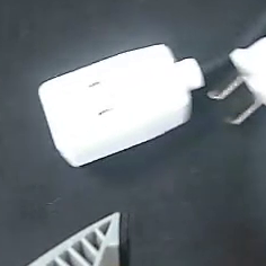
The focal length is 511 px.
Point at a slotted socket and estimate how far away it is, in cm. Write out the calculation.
Position in the image: (121, 102)
Edge pixels: (48, 129), (201, 72)
Apparent size = √((201 − 48)² + (129 − 72)²) = 163 px
True size ≈ 5.7 cm
Depth = focal length × true size ÷ apparent size = 511 × 5.7 ÷ 163 = 17.9 cm
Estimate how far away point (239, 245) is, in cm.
17.1
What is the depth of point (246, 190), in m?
0.17
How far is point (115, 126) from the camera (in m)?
0.18
